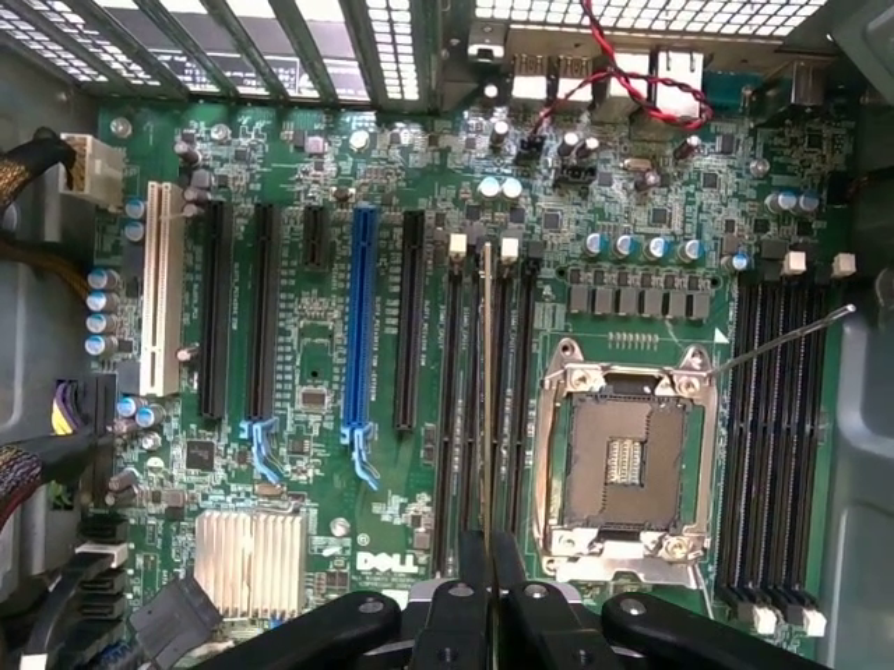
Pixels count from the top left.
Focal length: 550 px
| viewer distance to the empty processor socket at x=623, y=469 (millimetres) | 238 |
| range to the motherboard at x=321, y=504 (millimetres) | 238 |
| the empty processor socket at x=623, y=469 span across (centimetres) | 4.8 |
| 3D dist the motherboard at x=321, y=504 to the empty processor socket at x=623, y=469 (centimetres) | 13.2 |
